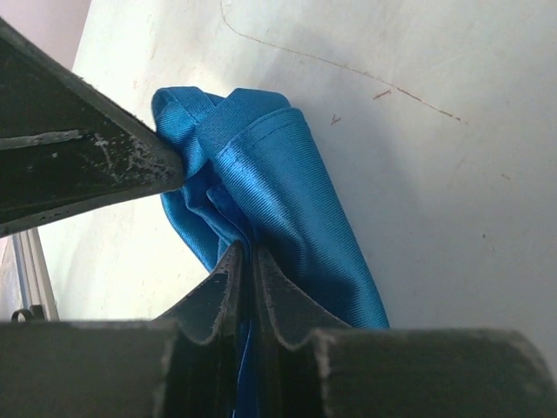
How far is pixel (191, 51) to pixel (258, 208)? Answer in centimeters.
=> It's about 14.6 centimeters.
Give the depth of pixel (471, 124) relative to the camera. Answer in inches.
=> About 4.3 inches.
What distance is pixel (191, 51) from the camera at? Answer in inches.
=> Maybe 8.6 inches.
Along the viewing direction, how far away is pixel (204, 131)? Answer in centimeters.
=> About 12.0 centimeters from the camera.
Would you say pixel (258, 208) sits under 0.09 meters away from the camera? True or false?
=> false
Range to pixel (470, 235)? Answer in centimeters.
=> Looks like 10.7 centimeters.
